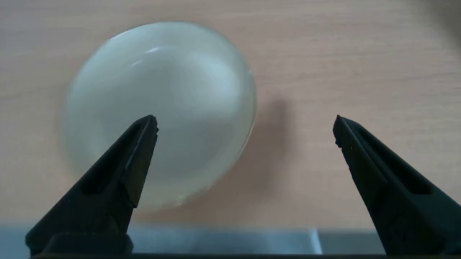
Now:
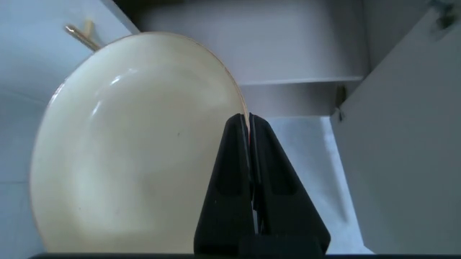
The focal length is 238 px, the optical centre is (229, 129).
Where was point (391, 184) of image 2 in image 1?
out of view
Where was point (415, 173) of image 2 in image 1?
out of view
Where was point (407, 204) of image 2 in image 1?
out of view
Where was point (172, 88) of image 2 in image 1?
out of view
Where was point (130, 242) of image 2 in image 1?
out of view
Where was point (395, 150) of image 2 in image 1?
out of view
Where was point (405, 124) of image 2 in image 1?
out of view
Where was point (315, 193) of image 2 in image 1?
out of view
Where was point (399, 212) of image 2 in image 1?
out of view
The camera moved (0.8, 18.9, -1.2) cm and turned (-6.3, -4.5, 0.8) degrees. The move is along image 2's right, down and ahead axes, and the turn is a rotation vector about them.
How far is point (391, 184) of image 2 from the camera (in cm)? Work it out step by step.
Match in image 1: out of view, so can't triangulate
Depth by eye ≈ 41.8 cm
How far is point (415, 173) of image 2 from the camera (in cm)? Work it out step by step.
Match in image 1: out of view, so can't triangulate
Depth by eye ≈ 33.8 cm
